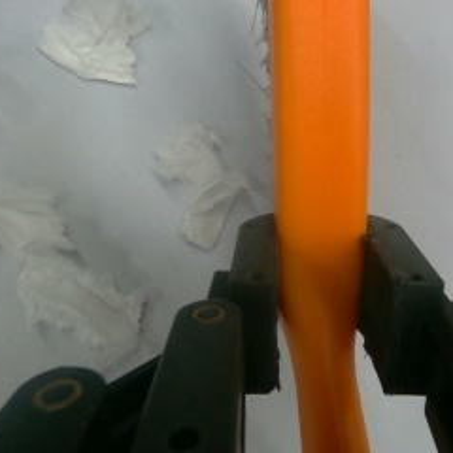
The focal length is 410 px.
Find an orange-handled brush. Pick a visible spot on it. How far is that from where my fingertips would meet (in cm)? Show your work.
Where the fingertips would meet: pixel (313, 250), depth ≈ 11.2 cm
Orange-handled brush: pixel (318, 29), depth ≈ 8.4 cm
Forward = object depth − fingertip depth = 8.4 − 11.2 = -2.8 cm
Right of the fingertips ≈ -0.1 cm
Down from the fingertips ≈ -4.7 cm
Straight-line distance = √(forward² + right² + down²) = √((-2.8)² + (-0.1)² + (-4.7)²) = 5.5 cm
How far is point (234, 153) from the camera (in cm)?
18.3
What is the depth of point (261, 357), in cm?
7.8
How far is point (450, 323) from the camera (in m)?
0.07
